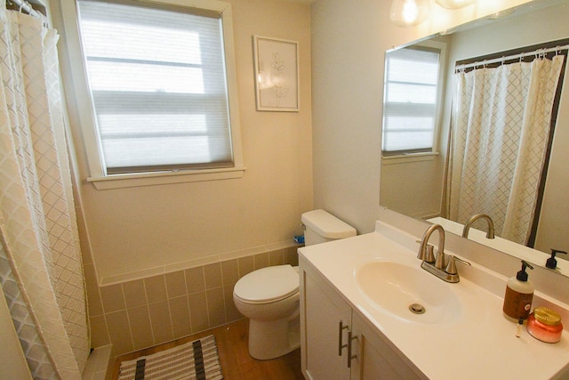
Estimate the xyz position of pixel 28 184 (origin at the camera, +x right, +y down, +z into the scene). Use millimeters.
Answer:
(-996, -21, 983)

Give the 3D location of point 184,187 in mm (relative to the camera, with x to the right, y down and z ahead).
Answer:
(-675, -18, 1709)

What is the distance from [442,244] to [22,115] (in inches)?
67.7

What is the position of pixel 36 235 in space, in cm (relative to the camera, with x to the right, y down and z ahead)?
(-89, 16, 91)

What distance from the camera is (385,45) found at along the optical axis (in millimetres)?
1223

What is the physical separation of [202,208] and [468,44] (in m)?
1.65

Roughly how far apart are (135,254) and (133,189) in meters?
0.44

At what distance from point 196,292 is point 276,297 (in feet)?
2.11

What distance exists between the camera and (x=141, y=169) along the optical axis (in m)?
1.62

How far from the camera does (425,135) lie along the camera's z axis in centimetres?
114

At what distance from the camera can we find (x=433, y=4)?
39.3 inches

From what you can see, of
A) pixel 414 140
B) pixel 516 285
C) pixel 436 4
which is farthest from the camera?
pixel 414 140

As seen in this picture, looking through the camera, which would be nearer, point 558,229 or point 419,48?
point 558,229

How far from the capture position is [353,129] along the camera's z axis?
59.2 inches

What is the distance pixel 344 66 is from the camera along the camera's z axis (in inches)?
59.2

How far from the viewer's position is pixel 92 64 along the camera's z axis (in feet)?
4.69

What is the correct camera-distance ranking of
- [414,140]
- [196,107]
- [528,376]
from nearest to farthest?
[528,376] < [414,140] < [196,107]

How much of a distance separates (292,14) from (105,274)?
2141 millimetres

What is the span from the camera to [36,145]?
1.12 metres

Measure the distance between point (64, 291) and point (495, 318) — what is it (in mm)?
1762

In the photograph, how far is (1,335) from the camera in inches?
29.4

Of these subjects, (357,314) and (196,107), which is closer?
(357,314)

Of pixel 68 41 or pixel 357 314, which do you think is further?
pixel 68 41
